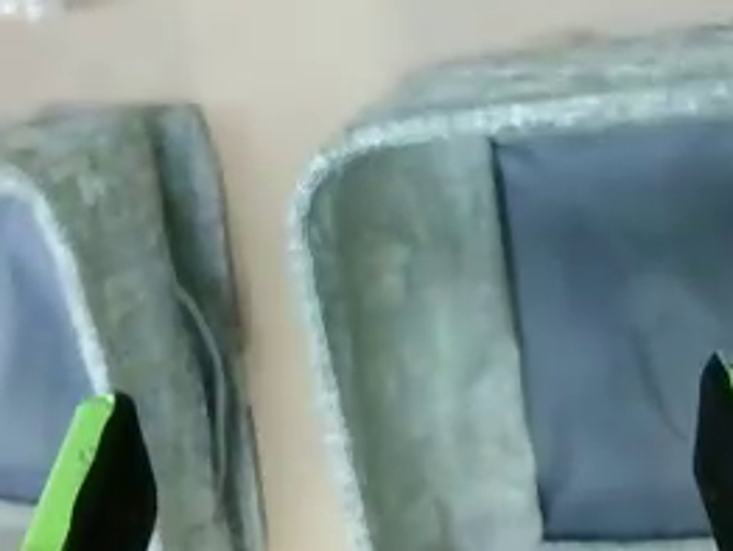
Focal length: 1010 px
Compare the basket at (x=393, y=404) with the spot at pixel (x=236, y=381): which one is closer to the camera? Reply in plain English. I'd say the basket at (x=393, y=404).
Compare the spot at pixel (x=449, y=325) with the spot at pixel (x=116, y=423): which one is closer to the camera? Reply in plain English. I'd say the spot at pixel (x=116, y=423).
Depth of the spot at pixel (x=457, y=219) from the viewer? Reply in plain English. Roughly 14.1 inches from the viewpoint.
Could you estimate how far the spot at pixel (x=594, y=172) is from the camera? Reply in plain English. Its depth is about 14.0 inches.
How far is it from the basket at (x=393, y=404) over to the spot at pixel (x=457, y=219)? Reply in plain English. About 2.7 inches.
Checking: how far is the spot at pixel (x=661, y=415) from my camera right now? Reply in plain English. 14.6 inches.
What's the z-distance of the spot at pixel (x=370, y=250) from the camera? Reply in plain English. Roughly 13.3 inches from the viewpoint.
